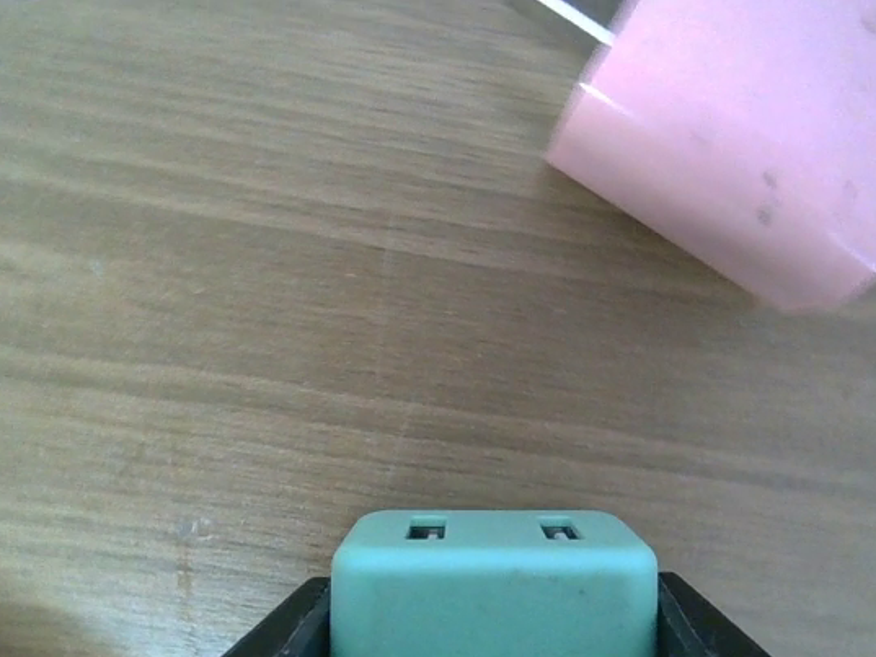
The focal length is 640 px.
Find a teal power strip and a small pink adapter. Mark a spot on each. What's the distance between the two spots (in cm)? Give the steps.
Teal power strip: pixel (496, 633), depth ≈ 7.8 cm
Small pink adapter: pixel (787, 136), depth ≈ 7.3 cm
Gap across the image ≈ 6.8 cm
Depth gap = 7.8 − 7.3 = 0.5 cm
Total distance = √(gap across the image² + depth gap²) = √(6.8² + 0.5²) = 6.8 cm
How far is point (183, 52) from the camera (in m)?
0.094
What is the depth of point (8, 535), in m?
0.096
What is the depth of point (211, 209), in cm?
9.5
